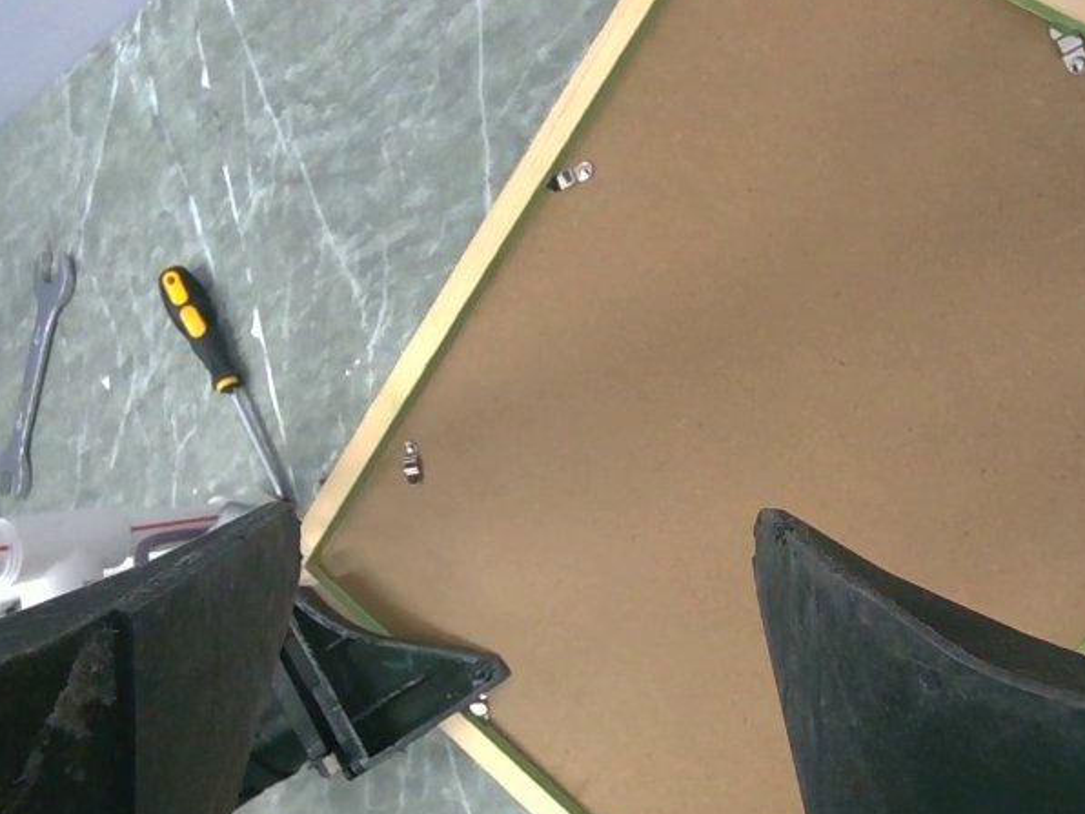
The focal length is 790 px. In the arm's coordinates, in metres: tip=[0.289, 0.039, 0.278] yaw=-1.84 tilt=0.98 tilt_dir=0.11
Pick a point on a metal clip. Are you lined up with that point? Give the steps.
Metal clip: pixel (1067, 39)
Going straight down, the gripper lands at: (804, 469)
Gap right in the picture ~ 0.107 m
Gap up in the picture ~ 0.181 m
Picture right, in the arm's axes = (cos(yaw), sin(yaw)) = (cos(-1.84), sin(-1.84)) = (-0.266, -0.964)
Picture up, in the arm's axes = (-sin(yaw), cos(yaw)) = (0.964, -0.266)
Move = gap right * picture right + gap up * picture up = 0.107 * (-0.266, -0.964) + 0.181 * (0.964, -0.266) = (0.146, -0.151) m
Goal = tip + move = (0.289, 0.039) + (0.146, -0.151) = (0.435, -0.112) m
Length of the move = sqrt(0.146**2 + (-0.151)**2) = 0.210 m
Lined up (within 0.02 m)? 0.210 >= 0.02, so no
